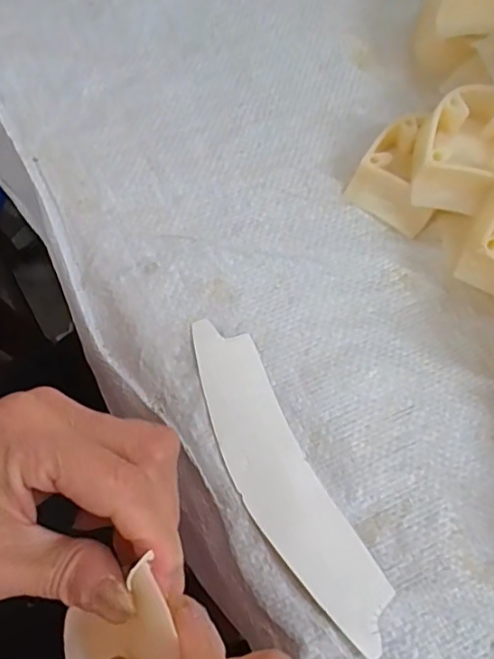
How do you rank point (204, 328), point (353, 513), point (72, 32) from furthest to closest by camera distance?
point (72, 32)
point (204, 328)
point (353, 513)

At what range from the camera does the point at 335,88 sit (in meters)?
0.332

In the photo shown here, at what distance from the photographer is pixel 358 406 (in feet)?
0.851

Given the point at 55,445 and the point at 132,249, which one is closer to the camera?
the point at 55,445

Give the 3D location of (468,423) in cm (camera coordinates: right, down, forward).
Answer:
(10.3, 4.5, 26.1)

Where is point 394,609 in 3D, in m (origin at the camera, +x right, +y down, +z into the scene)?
(0.060, 0.116, 0.226)

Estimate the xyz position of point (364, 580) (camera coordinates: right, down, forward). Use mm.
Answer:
(49, 105, 229)

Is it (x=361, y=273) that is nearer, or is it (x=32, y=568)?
(x=32, y=568)

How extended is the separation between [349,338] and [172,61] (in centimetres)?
20.2

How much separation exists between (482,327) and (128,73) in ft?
0.806

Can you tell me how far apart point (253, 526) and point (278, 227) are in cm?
15.0

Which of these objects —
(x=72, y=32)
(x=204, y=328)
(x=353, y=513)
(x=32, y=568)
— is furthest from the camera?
(x=72, y=32)

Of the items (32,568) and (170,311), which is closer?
(32,568)

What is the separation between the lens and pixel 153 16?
340 mm

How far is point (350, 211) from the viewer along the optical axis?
0.978 feet

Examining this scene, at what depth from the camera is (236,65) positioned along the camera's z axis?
33.6 cm

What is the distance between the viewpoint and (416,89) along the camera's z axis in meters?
0.329

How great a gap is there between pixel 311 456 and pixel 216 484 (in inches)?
1.76

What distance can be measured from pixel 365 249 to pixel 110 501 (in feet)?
0.613

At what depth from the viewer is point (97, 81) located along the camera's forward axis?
32.0 cm

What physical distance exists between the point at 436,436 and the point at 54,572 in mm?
176

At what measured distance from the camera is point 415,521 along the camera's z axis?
0.788 feet

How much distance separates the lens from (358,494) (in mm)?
244
